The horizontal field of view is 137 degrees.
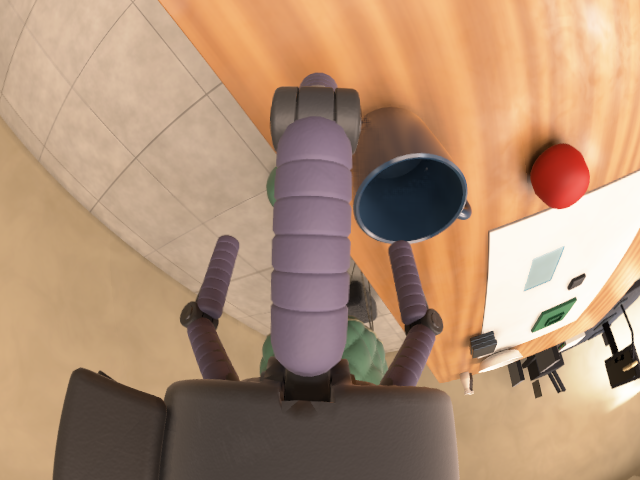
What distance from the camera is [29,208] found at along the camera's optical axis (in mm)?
1011

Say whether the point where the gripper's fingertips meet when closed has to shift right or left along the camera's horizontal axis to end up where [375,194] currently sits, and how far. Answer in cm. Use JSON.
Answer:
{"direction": "right", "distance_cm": 5.7}

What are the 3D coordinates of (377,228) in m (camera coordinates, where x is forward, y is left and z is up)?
(0.223, -0.049, 0.010)

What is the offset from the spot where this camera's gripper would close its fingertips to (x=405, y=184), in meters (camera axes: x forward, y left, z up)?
(0.133, -0.091, 0.040)

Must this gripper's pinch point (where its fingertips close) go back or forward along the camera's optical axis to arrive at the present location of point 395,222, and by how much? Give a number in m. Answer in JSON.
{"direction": "forward", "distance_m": 0.104}

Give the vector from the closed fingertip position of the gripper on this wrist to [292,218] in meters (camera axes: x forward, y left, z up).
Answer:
(-0.091, 0.002, -0.014)

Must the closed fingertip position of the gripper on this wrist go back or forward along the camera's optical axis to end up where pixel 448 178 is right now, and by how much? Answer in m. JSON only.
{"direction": "forward", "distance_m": 0.074}

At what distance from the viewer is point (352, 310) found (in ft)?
6.54

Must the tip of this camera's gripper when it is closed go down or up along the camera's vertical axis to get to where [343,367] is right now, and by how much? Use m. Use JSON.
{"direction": "down", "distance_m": 0.041}

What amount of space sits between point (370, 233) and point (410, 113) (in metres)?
0.12

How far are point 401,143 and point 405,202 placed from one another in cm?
9.0

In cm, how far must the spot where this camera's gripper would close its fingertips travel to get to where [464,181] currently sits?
11.6

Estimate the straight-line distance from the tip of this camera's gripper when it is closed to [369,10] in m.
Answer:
0.17

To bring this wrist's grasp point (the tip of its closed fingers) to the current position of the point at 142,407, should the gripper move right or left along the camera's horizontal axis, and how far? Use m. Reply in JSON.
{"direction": "left", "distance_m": 0.031}

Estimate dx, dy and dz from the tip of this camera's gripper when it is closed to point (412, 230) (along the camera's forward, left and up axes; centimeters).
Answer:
(9.5, -8.4, -0.9)

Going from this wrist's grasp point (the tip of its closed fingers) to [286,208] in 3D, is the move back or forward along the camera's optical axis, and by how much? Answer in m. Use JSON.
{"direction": "back", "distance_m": 0.090}

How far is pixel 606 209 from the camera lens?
0.947 ft

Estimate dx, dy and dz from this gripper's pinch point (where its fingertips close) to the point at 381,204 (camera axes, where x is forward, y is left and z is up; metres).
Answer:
(0.118, -0.061, 0.016)

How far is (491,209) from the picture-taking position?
0.32 m
